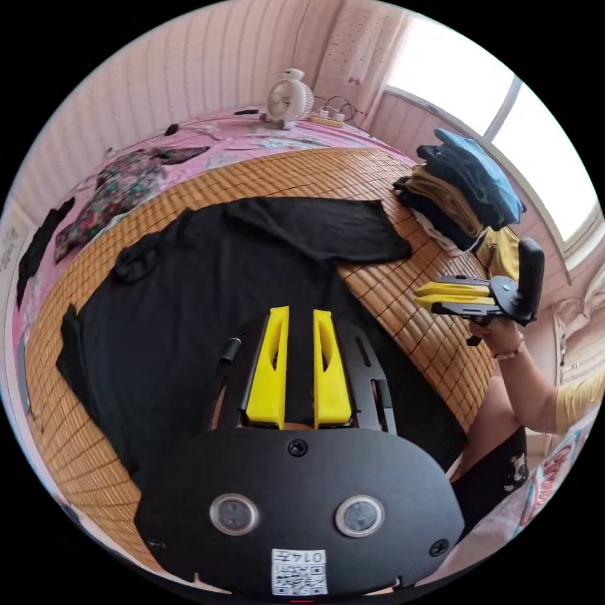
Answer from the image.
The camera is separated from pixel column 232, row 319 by 0.211 meters.
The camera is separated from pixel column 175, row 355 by 0.181 meters.
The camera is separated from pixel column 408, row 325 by 0.245 meters.
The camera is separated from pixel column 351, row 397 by 0.067 meters.
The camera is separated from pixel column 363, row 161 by 0.457 meters.
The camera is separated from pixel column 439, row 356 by 0.236 meters.
